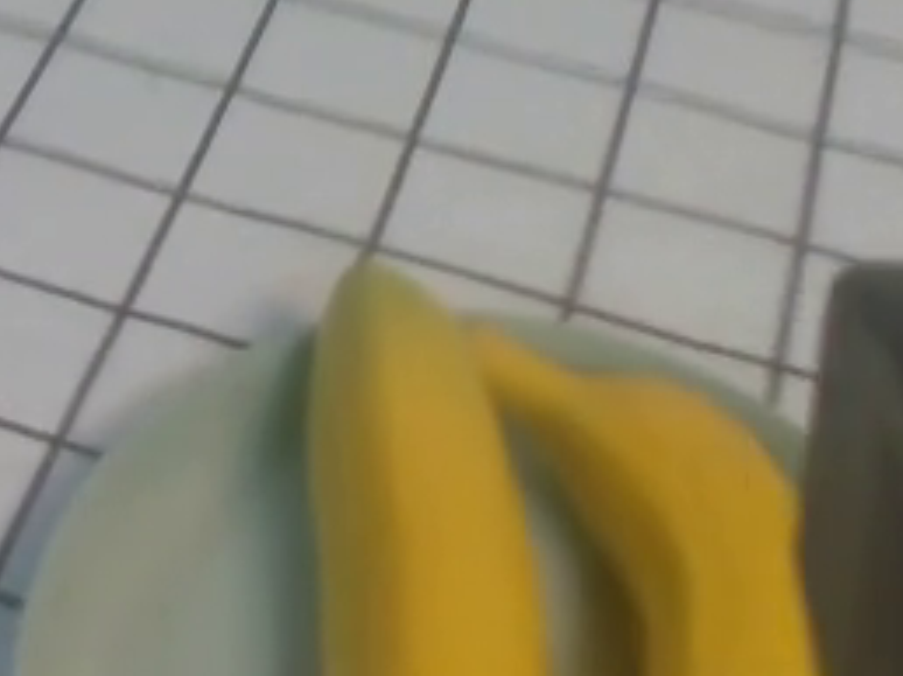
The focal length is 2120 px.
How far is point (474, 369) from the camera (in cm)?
45.2
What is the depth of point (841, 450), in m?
0.110
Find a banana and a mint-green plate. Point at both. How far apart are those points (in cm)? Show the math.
Banana: at (435, 635), depth ≈ 39.6 cm
Mint-green plate: at (169, 653), depth ≈ 43.6 cm
Gap in the image plane ≈ 5.2 cm
Depth gap = 43.6 − 39.6 = 4.0 cm
Straight-line distance = √(gap in the image plane² + depth gap²) = √(5.2² + 4.0²) = 6.6 cm
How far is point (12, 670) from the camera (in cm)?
43.5
